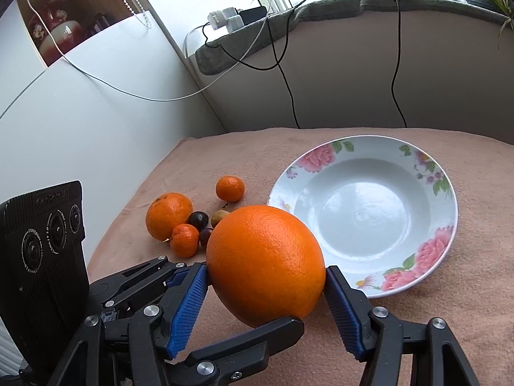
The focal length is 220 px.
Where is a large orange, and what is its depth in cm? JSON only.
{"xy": [264, 259], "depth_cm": 9.3}
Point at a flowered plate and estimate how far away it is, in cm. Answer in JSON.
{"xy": [377, 203], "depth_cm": 19.5}
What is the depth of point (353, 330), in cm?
6.8
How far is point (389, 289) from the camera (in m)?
0.121
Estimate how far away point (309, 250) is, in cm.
10.1
